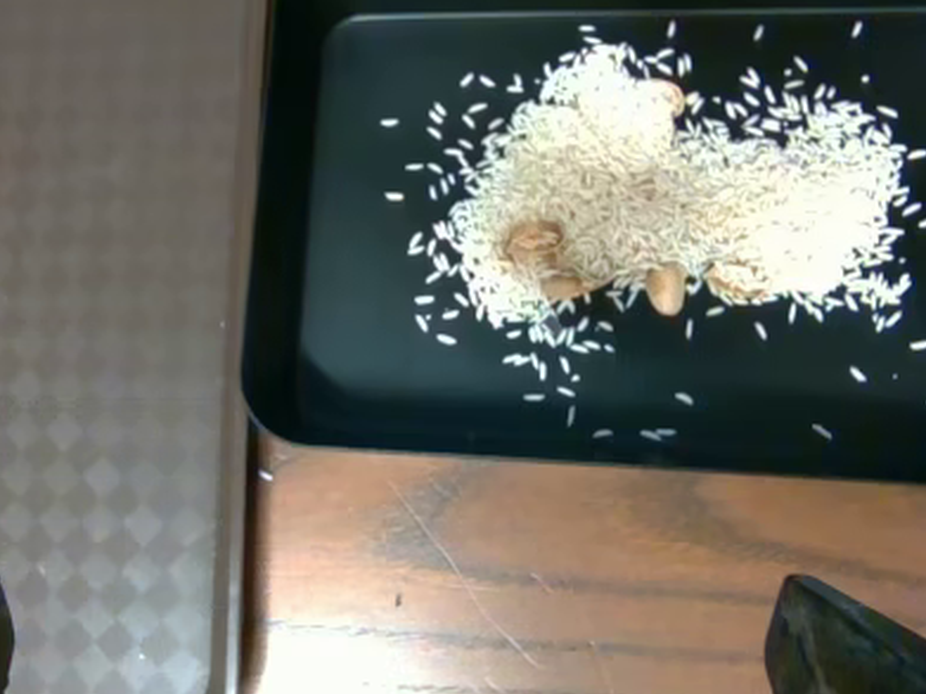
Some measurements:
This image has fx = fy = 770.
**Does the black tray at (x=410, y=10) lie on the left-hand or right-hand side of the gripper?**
right

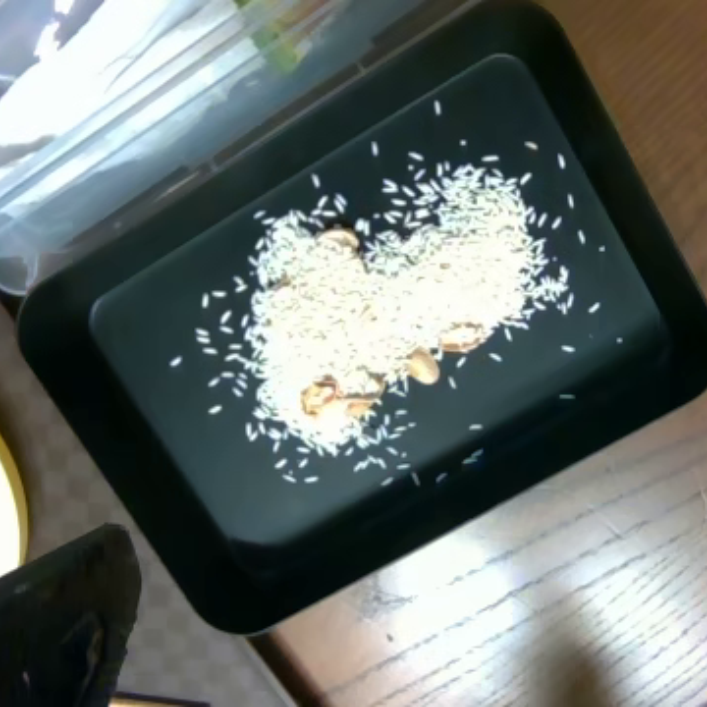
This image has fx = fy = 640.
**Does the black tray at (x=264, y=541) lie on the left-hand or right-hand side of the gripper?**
left

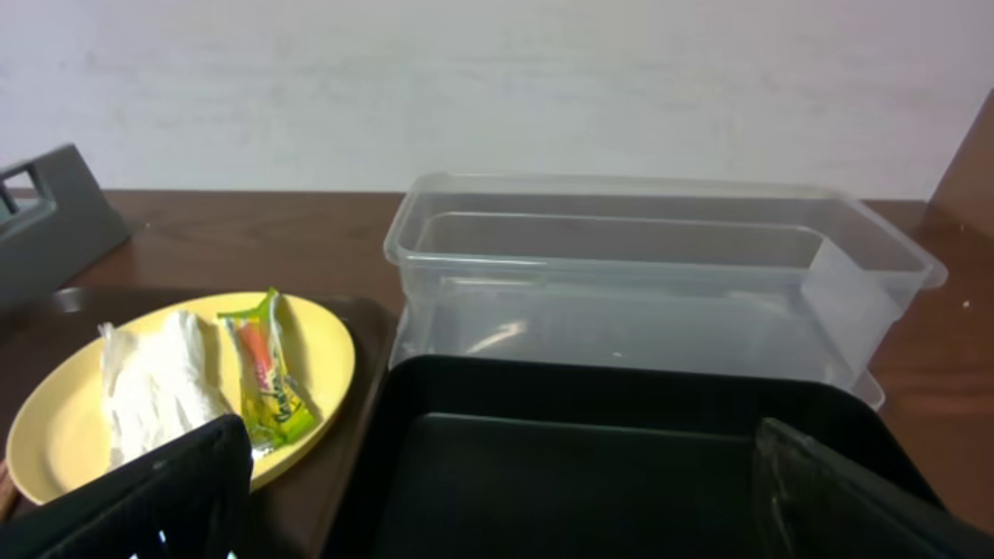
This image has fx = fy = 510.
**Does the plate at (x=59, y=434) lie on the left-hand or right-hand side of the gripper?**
left

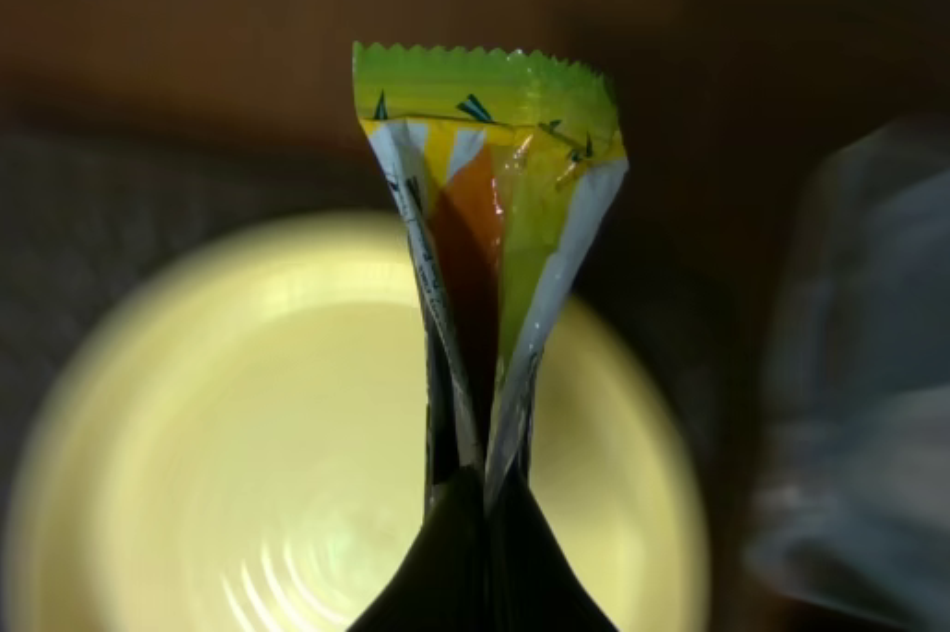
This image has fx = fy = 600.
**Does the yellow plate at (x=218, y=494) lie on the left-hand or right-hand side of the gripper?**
left

